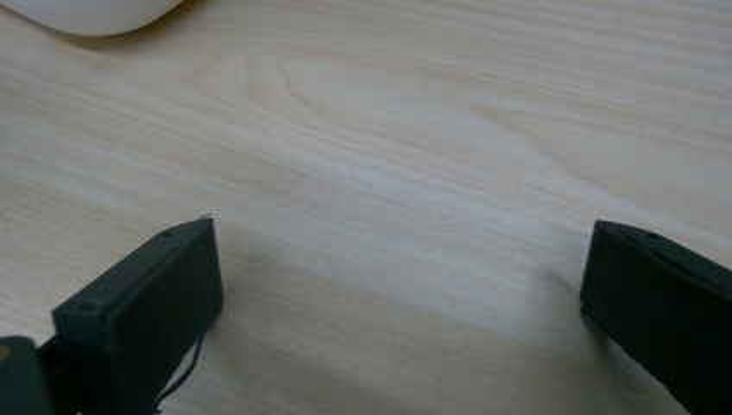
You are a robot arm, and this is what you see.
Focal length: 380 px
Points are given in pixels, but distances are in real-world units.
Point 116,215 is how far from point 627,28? ~189 mm
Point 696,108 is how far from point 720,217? ~42 mm
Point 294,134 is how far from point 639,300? ~97 mm
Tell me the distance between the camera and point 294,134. ~119 mm
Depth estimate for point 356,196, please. ~108 mm
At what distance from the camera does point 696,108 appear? ~123 mm
